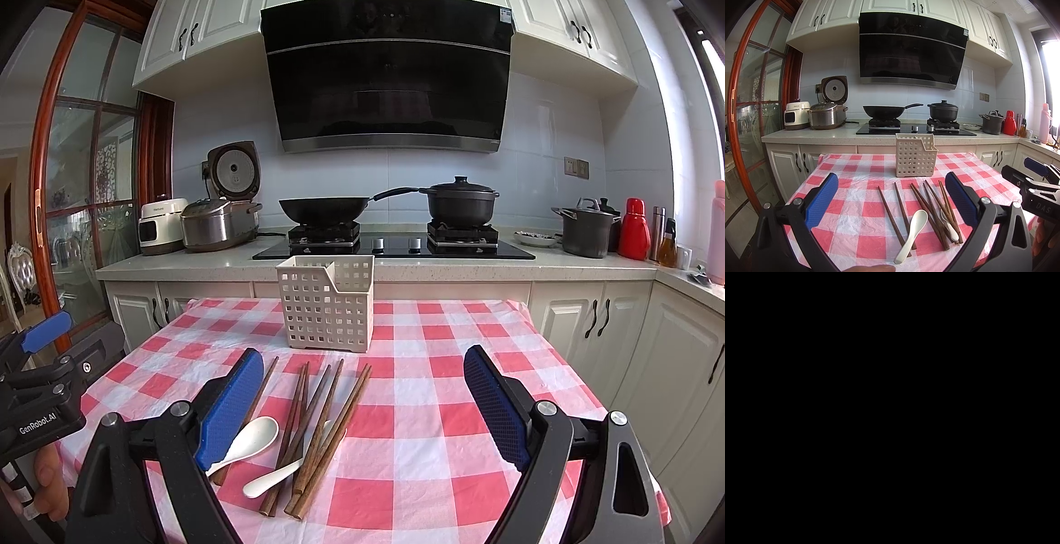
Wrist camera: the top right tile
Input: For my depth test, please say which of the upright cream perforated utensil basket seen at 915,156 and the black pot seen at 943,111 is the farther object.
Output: the black pot
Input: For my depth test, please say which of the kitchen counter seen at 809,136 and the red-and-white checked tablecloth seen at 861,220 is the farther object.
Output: the kitchen counter
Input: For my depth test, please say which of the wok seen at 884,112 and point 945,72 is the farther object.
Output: point 945,72
